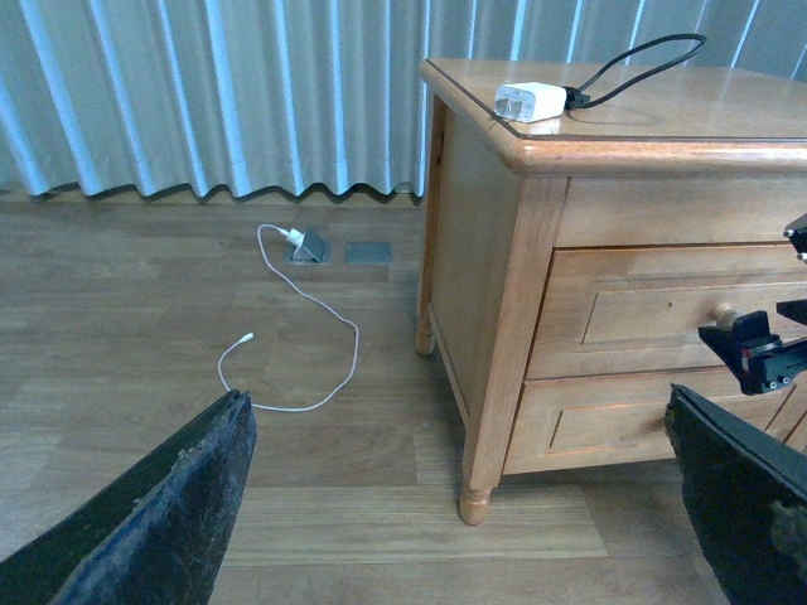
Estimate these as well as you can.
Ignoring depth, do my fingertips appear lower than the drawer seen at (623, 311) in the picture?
Yes
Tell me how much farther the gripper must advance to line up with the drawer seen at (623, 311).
33.3cm
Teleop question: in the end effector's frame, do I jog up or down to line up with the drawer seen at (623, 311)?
Down
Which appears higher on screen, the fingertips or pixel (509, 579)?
The fingertips
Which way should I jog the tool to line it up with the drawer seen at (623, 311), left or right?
Right
